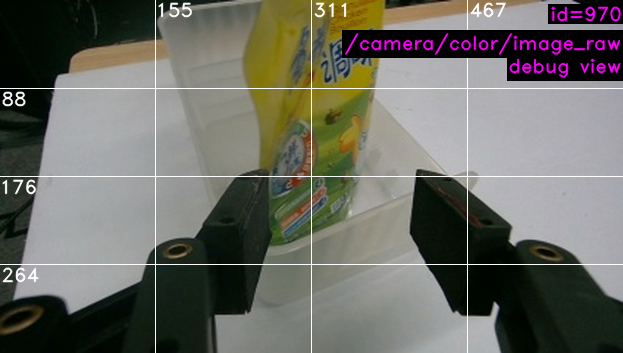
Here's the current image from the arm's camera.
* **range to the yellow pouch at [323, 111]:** 6.7 inches
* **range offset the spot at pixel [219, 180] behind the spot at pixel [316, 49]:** 4.0 inches
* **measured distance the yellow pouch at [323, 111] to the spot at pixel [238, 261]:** 4.4 inches
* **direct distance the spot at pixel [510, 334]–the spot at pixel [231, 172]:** 8.9 inches
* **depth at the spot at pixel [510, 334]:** 2.5 inches
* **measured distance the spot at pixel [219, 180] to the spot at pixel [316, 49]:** 5.6 inches
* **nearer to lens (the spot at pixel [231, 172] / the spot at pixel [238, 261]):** The spot at pixel [238, 261]
